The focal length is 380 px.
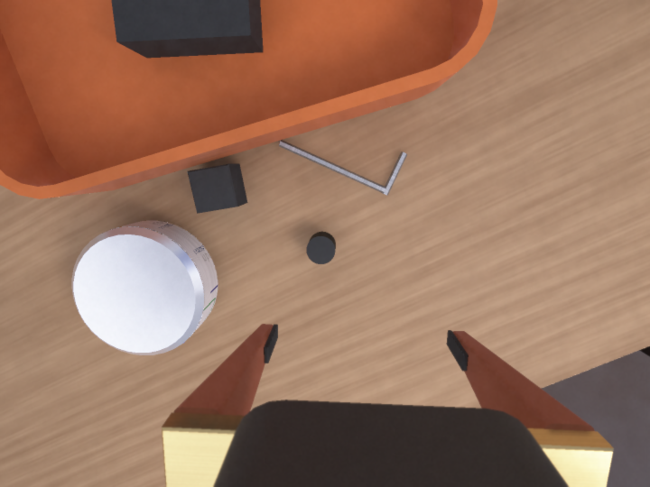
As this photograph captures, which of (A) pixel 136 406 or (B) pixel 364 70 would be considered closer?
(B) pixel 364 70

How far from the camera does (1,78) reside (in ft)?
0.750

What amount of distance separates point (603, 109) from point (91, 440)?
0.431 metres

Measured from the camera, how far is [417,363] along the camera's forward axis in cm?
27.5

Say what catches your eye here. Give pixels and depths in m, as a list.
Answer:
- cap (321,248): 0.243 m
- block (189,27): 0.202 m
- can (144,287): 0.236 m
- cube (218,188): 0.230 m
- hex key (348,172): 0.246 m

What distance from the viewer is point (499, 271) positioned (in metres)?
0.258

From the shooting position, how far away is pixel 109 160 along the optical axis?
0.824 ft

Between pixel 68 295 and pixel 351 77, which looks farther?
pixel 68 295

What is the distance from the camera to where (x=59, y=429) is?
0.302 metres

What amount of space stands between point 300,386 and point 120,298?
0.138 m

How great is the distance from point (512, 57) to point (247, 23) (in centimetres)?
15.6

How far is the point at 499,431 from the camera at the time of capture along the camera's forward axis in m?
0.069

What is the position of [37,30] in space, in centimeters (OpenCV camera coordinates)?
(-17.7, -13.2, 23.7)

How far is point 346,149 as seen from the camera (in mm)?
247

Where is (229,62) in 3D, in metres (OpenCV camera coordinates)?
(-0.058, -0.111, 0.235)

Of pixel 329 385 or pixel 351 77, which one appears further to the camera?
pixel 329 385

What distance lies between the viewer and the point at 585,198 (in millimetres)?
246

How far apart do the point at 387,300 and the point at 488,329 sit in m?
0.073
